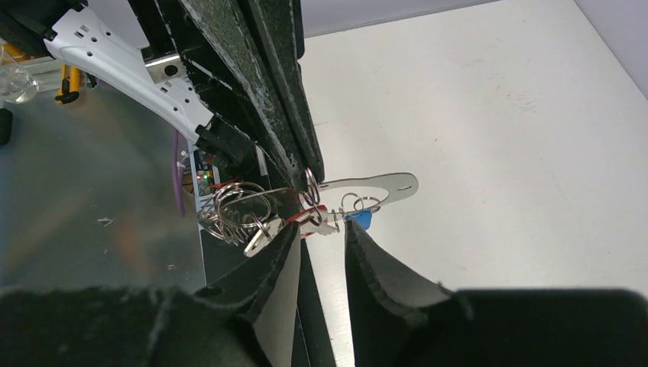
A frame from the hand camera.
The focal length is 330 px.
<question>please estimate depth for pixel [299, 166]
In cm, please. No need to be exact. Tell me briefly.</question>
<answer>From the viewpoint of this photo, pixel [299, 166] is 13 centimetres away.</answer>
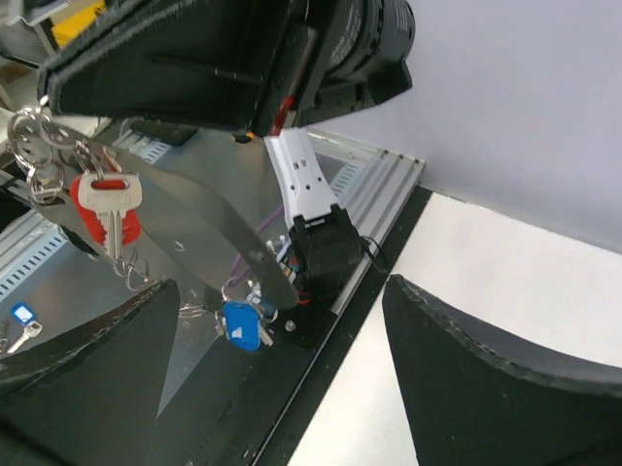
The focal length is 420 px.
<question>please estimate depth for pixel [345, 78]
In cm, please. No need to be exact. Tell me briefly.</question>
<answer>From the viewpoint of this photo, pixel [345, 78] is 25 centimetres away.</answer>
